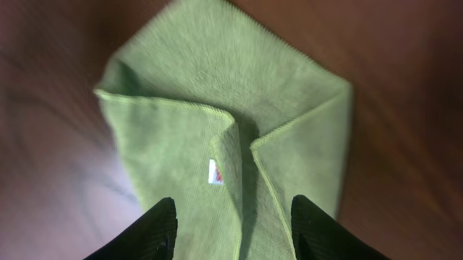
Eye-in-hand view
The fingertips would come level with the green cloth at pixel 213,94 after a forward move of 0.14 metres.
Aiming the end effector at the green cloth at pixel 213,94 requires, in the camera image, a move up.
The small white tag at pixel 215,180 lies ahead of the gripper tips, along the gripper axis, by 0.11 metres.
